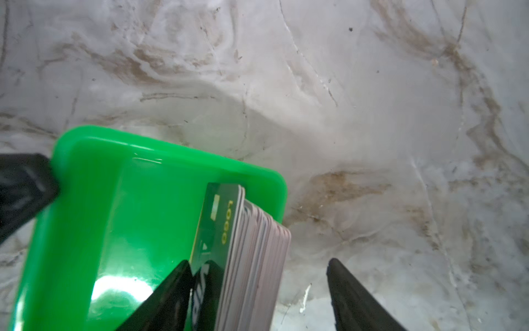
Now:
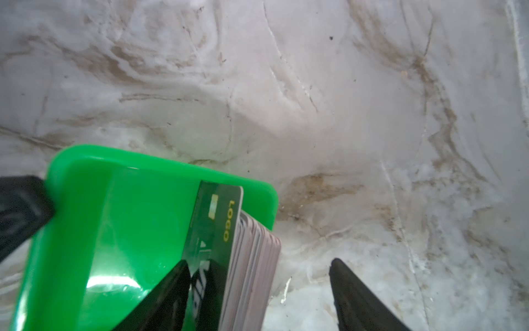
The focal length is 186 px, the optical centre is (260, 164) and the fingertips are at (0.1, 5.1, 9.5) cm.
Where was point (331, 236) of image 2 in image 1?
[355, 240]
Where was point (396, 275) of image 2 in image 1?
[434, 288]
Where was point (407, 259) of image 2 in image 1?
[446, 270]
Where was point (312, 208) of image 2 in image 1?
[333, 209]
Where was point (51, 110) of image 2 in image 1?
[80, 110]
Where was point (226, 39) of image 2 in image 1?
[242, 36]
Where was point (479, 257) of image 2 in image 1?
out of view
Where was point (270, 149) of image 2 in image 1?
[287, 146]
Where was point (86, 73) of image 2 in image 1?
[111, 75]
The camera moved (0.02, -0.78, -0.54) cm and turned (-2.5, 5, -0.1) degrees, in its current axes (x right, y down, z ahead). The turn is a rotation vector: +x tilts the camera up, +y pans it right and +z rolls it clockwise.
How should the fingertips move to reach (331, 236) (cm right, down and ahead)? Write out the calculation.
In image 1: (355, 240)
Lens distortion: small
Corrected for the turn = (355, 240) rotated by (2.5, -5, 0.1) degrees = (334, 228)
Disparity in y = 228 - 236 = -8 px, too small to triangulate
Depth ≈ 14.3 cm
Right of the camera ≈ 5.5 cm
Down from the camera ≈ 5.2 cm
Offset = (right, down, depth) - fingertips = (5.5, 5.2, 14.3) - (0.1, 5.1, 9.5) = (5.4, 0.1, 4.8) cm
Between the fingers? no
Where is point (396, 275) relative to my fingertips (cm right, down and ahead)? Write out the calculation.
In image 1: (434, 288)
Lens distortion: small
Corrected for the turn = (434, 288) rotated by (2.5, -5, 0.1) degrees = (402, 269)
Disparity in x = 402 - 396 = 6 px, too small to triangulate
Depth ≈ 14.7 cm
Right of the camera ≈ 10.8 cm
Down from the camera ≈ 8.2 cm
Offset = (right, down, depth) - fingertips = (10.8, 8.2, 14.7) - (0.1, 5.1, 9.5) = (10.7, 3.1, 5.2) cm
Between the fingers? no
